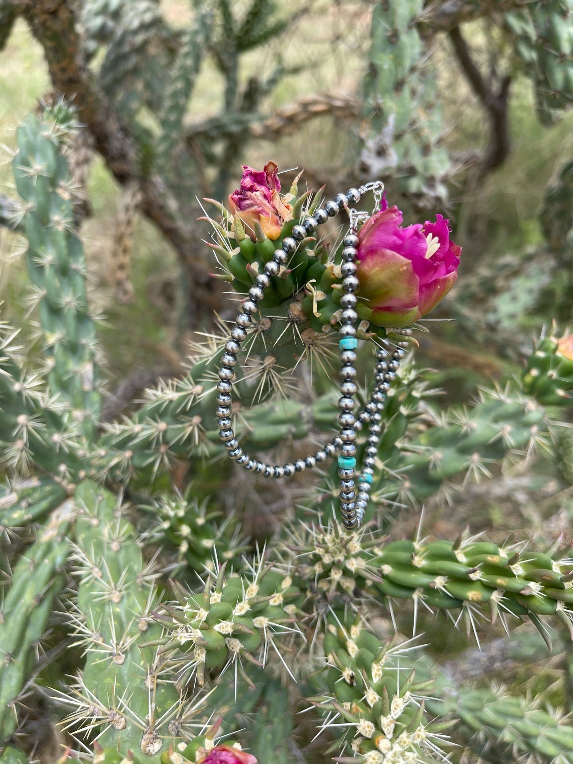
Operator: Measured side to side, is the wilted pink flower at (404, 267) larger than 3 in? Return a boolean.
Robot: false
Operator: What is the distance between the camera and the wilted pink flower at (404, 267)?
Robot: approximately 9.6 in
